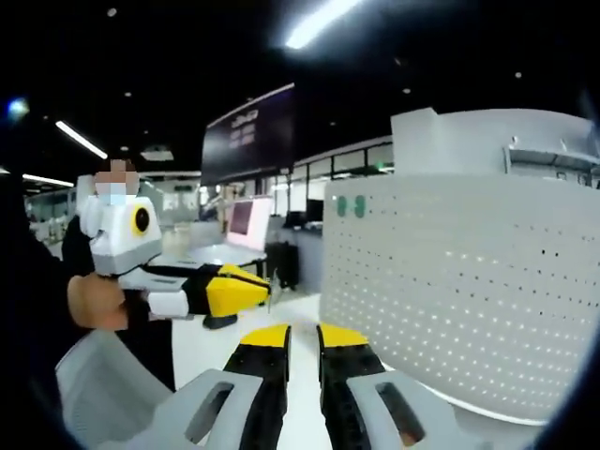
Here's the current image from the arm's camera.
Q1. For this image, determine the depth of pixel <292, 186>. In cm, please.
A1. Approx. 535 centimeters.

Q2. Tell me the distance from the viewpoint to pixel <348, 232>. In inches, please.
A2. Approx. 16 inches.

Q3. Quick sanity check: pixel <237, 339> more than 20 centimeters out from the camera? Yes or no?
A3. Yes.

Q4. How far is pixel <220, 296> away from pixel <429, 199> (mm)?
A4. Approx. 291 millimeters.

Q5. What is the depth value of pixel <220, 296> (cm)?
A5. Approx. 13 centimeters.

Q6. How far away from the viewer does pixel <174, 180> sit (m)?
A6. Approx. 4.42 meters.

